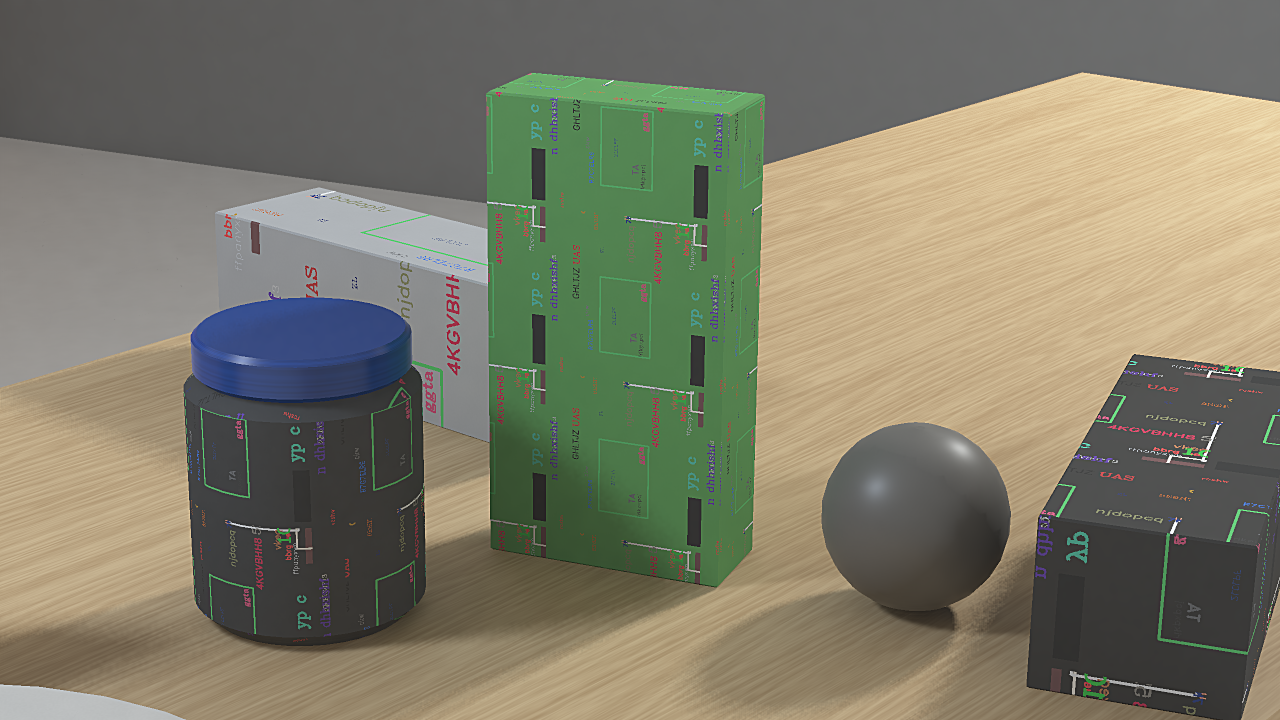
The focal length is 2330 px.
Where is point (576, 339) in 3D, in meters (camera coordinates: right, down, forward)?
(-0.023, -0.007, 0.838)

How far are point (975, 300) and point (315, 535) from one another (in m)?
0.51

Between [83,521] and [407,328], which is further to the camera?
[83,521]

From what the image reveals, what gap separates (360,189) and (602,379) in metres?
4.02

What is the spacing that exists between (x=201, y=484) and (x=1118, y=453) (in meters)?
0.32

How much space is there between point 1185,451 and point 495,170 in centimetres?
26.2

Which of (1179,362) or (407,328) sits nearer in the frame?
(407,328)

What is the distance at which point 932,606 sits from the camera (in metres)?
0.81

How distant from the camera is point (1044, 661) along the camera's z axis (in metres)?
0.77

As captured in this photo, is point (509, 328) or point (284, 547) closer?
point (284, 547)

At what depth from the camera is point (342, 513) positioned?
30.63 inches

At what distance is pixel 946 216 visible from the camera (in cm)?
135.5

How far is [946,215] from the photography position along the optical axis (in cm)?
135.7

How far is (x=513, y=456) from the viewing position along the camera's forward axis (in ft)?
2.83

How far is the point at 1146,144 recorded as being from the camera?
1539 mm

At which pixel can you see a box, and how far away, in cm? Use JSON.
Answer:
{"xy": [623, 323], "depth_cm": 82.9}

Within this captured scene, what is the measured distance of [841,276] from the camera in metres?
1.23

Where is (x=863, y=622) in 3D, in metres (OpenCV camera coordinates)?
(0.079, 0.092, 0.819)
